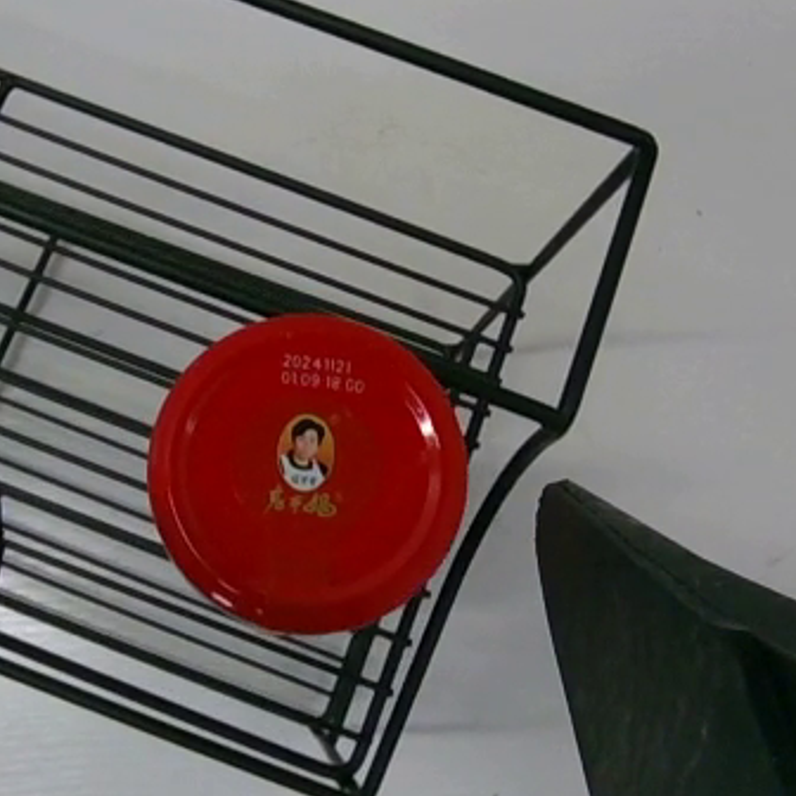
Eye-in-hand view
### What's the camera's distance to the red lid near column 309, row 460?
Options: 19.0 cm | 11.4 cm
19.0 cm

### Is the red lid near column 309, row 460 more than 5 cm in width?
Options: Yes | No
Yes

